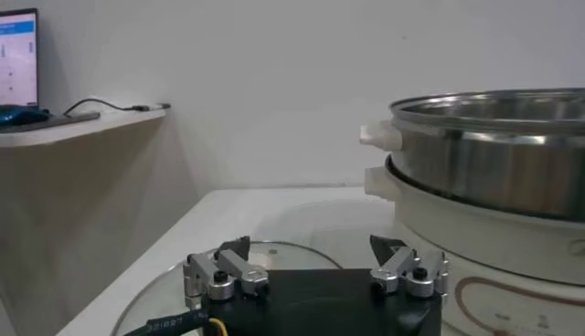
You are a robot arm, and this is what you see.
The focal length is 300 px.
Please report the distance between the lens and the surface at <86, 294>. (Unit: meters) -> 0.989m
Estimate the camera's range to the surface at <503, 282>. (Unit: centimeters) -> 25.6cm
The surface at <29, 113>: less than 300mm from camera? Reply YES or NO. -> NO
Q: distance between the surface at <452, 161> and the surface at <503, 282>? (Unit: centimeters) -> 11.2cm
